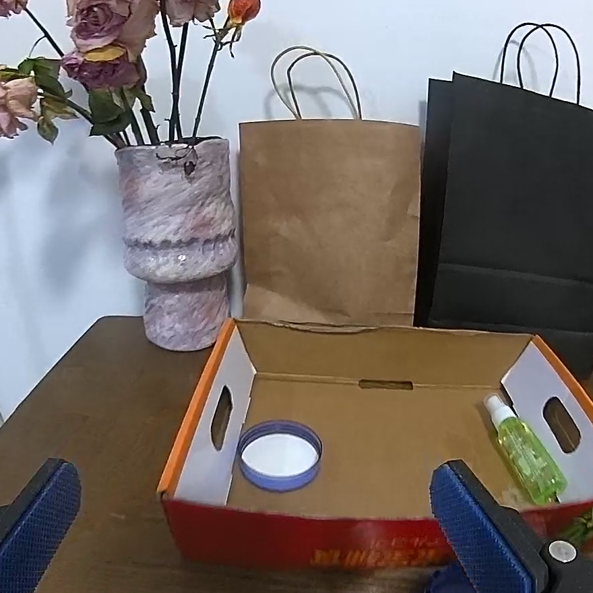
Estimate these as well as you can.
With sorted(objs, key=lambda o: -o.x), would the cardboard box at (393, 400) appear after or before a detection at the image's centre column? before
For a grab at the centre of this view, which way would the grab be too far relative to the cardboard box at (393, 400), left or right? left
